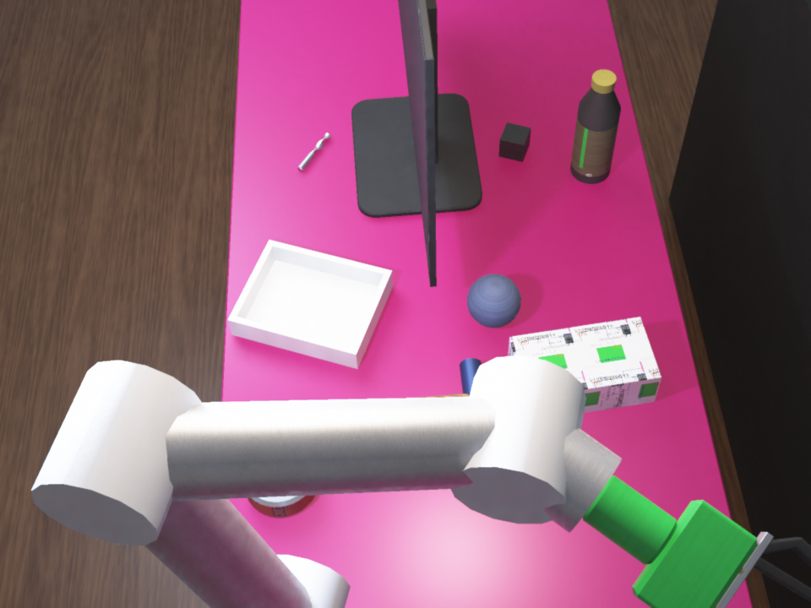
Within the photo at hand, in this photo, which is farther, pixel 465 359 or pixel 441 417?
pixel 465 359

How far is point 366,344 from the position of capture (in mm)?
1384

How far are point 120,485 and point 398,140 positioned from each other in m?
0.941

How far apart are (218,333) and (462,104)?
846 millimetres

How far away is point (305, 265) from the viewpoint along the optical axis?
4.786ft

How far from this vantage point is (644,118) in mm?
2550

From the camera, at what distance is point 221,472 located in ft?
2.508

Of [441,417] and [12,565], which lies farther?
[12,565]

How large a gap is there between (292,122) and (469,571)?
0.721 meters

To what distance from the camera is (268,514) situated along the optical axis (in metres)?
1.256

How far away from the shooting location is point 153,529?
2.447ft

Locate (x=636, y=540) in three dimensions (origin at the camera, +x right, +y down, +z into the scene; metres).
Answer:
(0.168, 0.172, 0.817)

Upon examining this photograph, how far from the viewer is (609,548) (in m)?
1.229

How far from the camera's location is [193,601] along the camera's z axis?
1.919 metres

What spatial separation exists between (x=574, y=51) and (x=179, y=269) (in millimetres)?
1019

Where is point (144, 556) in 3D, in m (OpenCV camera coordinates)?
(-0.457, 0.444, 1.969)

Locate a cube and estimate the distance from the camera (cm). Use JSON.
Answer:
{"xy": [514, 142], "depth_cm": 153.8}

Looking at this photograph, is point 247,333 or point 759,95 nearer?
point 247,333
